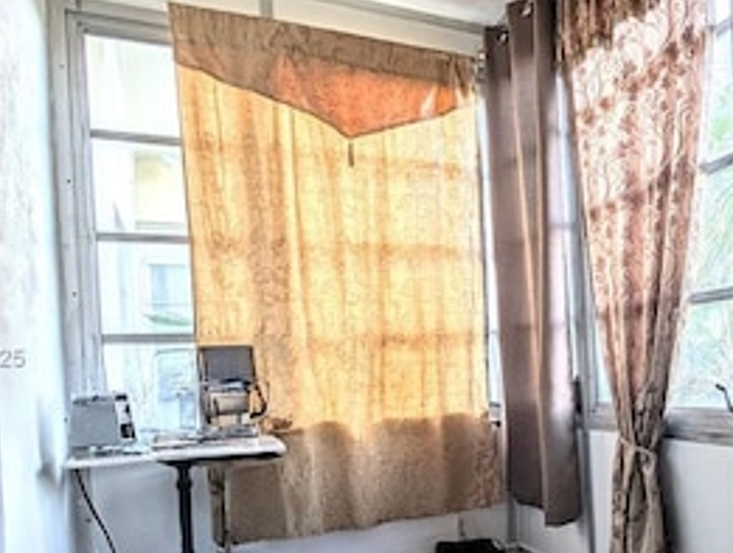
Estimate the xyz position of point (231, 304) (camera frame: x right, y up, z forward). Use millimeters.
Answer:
(-523, -147, 3285)

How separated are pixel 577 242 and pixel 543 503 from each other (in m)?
1.17

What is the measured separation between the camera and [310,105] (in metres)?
3.48

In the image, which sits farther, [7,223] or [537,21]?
[537,21]

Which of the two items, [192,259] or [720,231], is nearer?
[720,231]

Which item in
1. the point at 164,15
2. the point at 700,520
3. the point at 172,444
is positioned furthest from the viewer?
the point at 164,15

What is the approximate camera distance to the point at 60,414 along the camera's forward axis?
296 centimetres

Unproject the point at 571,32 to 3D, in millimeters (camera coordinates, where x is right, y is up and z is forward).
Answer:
(866, 997, 2830)

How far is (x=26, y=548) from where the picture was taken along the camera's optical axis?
2.21 meters

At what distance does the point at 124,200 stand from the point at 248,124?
622 mm

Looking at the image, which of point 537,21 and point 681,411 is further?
point 537,21

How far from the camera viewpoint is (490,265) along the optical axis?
357 cm

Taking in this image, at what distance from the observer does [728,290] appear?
2.01 metres

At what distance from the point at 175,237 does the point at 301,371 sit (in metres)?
0.81

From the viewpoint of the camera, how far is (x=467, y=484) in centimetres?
341

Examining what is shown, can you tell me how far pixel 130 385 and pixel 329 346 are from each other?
84 centimetres

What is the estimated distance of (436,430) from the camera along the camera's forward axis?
3401 mm

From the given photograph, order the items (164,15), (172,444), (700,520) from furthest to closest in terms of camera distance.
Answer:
1. (164,15)
2. (172,444)
3. (700,520)

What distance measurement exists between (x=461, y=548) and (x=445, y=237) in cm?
156

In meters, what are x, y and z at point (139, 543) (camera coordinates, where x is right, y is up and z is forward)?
(-0.91, -1.16, 3.20)

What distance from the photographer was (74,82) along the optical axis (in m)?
3.46

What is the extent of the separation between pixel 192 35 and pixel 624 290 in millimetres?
2190

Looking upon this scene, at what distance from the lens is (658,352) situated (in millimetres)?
2193
